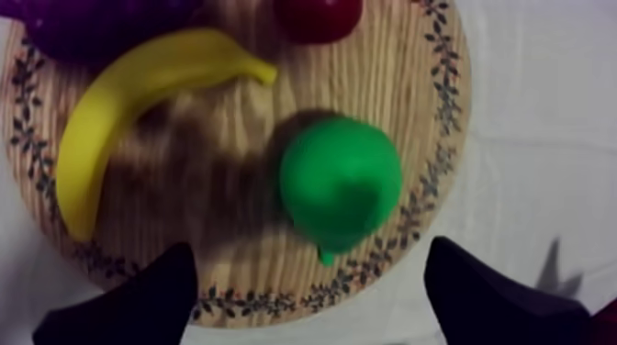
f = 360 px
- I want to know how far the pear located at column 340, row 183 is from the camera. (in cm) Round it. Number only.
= 18
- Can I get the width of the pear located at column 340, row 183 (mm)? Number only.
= 69
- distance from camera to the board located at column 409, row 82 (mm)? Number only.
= 235
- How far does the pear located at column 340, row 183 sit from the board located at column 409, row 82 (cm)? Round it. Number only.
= 10
